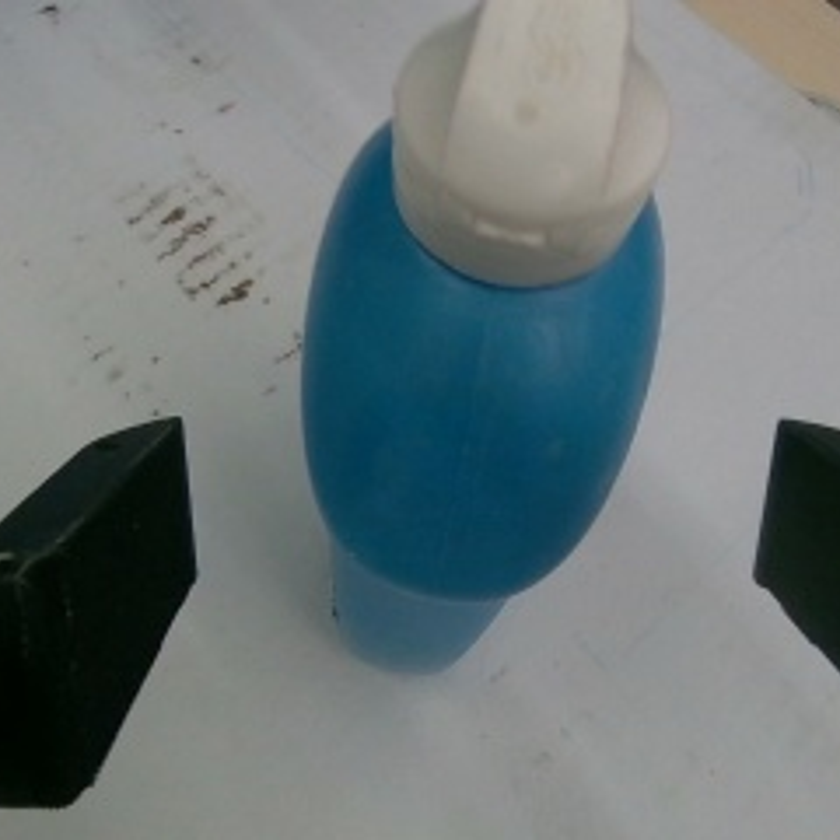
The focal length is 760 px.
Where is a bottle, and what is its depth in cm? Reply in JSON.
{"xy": [484, 295], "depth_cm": 9.5}
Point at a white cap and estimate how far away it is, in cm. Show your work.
Location: (533, 106)
Opposite edges: (397, 143), (666, 143)
Span in the image = 666 - 397 = 269 px
Physical span ≈ 3.1 cm
Distance = focal length * physical span / span in the image = 760 * 3.1 / 269 = 8.8 cm
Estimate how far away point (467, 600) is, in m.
0.114
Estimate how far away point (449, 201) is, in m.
0.087
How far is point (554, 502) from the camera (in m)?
0.104
